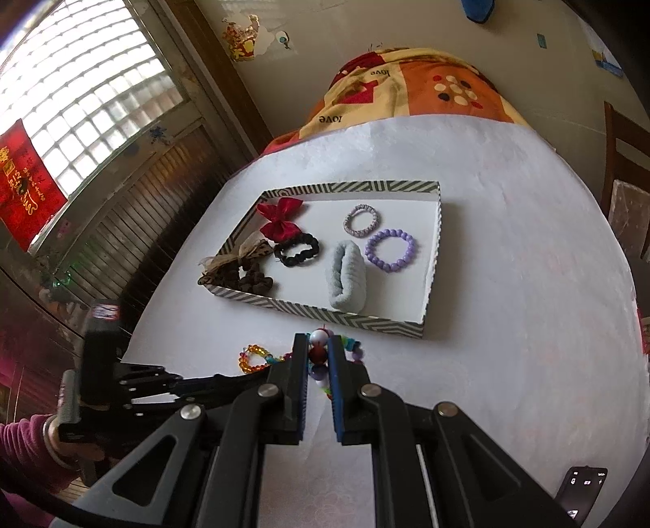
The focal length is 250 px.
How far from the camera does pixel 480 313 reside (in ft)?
0.719

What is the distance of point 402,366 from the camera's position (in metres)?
0.222

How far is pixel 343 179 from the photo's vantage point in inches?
16.86

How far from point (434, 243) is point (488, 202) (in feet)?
0.437

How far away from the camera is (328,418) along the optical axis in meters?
0.216

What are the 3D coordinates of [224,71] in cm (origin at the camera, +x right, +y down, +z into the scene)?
(-30.9, -71.6, 60.3)

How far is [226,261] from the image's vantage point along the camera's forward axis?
0.349m

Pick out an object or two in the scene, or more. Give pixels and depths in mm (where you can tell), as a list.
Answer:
- orange patterned blanket (414,94): 419 mm
- tray (365,322): 241 mm
- multicolour bead bracelet (316,353)

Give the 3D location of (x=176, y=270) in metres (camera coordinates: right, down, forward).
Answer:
(-0.301, -0.016, 0.488)

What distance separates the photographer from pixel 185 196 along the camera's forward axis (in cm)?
63.8

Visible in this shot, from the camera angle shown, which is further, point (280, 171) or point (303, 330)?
point (280, 171)

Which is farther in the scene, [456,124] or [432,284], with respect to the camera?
[456,124]

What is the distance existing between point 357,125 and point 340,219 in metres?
0.239

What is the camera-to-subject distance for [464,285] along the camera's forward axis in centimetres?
24.4

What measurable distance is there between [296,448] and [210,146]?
2.726ft

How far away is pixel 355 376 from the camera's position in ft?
0.290

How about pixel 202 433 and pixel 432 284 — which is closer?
pixel 202 433

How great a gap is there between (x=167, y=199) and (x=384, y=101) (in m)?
0.608
